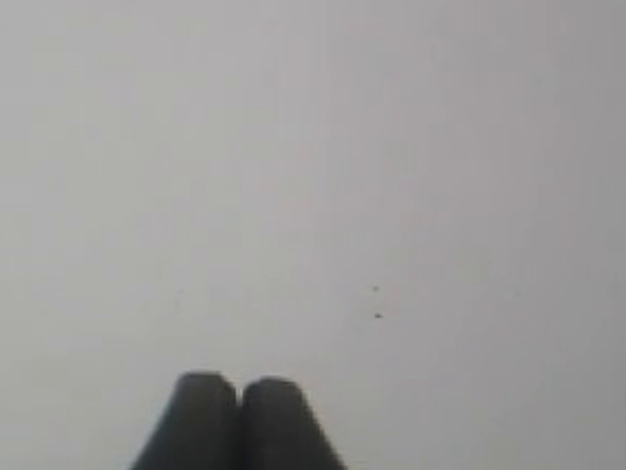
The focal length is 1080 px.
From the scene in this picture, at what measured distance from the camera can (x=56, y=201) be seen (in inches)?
17.99

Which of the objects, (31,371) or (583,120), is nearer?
(31,371)

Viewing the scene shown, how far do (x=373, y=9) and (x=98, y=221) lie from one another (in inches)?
7.86

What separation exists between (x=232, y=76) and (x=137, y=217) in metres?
0.098

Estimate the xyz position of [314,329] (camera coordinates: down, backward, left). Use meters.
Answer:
(0.038, -0.443, 0.000)

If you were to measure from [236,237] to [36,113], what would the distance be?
0.110 meters

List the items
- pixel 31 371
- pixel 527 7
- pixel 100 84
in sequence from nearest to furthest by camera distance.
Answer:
pixel 31 371 → pixel 100 84 → pixel 527 7

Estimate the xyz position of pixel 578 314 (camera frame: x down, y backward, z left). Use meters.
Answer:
(0.033, -0.473, -0.112)

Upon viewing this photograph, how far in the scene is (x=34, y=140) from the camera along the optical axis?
1.556 feet

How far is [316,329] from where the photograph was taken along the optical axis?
444mm

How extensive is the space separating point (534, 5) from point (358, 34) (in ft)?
0.347

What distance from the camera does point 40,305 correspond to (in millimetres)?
427

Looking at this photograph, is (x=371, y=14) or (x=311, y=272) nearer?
(x=311, y=272)

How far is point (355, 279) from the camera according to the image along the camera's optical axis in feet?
1.515

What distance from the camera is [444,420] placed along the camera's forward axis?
0.431 meters

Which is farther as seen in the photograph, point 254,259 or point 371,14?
point 371,14

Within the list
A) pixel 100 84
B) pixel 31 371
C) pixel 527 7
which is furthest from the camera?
pixel 527 7

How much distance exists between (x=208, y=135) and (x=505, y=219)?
0.458 ft

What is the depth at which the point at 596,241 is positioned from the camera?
0.499m

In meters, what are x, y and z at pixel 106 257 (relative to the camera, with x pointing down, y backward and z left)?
(0.009, -0.445, 0.085)

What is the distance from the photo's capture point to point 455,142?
0.519 m

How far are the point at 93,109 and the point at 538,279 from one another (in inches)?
8.36

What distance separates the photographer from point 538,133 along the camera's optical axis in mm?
533
